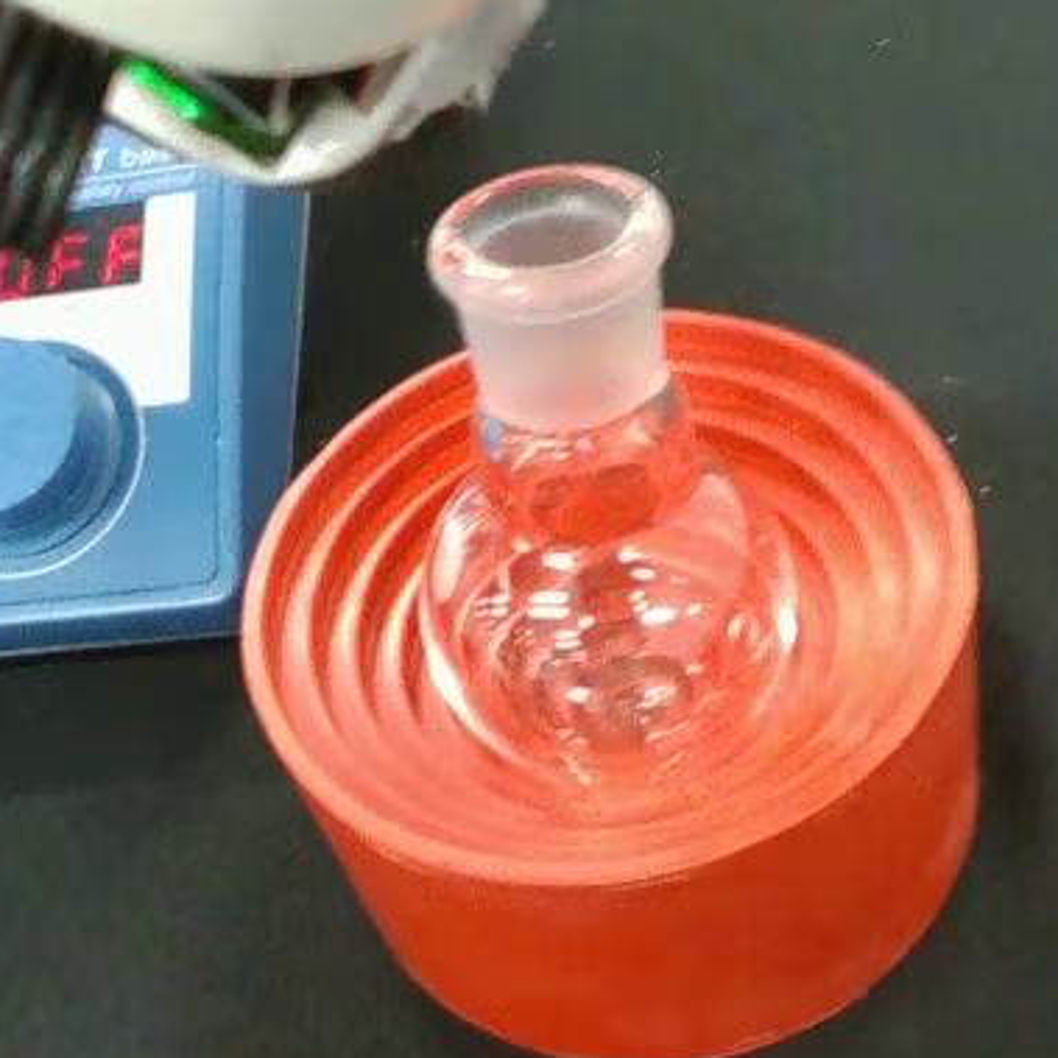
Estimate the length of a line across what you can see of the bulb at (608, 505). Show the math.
Physical size ≈ 7.4 cm
Opposite edges: (608, 171), (608, 777)
Size in pixels = 777 − 171 = 606 px
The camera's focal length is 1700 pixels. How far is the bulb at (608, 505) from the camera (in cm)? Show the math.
Distance = focal length × physical size ÷ size in pixels = 1700 × 7.4 ÷ 606 = 20.8 cm
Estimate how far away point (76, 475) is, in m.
0.26
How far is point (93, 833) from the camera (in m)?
0.26
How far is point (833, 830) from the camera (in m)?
0.19
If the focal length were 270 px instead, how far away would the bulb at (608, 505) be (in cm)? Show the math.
Distance = focal length × physical size ÷ size in pixels = 270 × 7.4 ÷ 606 = 3.3 cm
